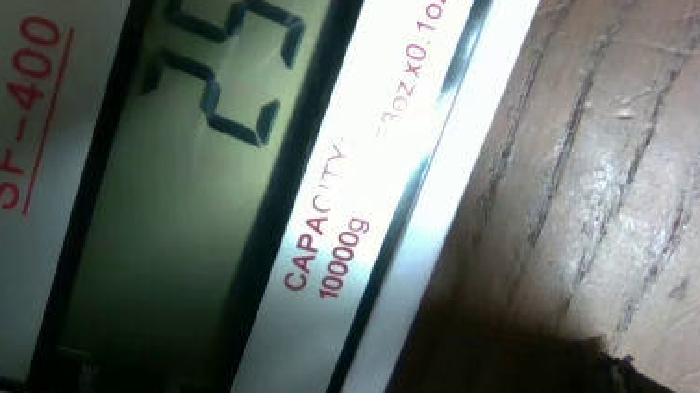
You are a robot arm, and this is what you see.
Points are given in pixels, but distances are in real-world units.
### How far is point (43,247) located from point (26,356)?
Around 0.6 in

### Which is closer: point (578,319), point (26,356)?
Point (26,356)

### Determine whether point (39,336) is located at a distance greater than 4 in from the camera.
No

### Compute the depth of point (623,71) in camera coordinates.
Around 3.6 in

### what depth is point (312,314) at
Around 3.1 in

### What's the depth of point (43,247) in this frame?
Around 2.8 in

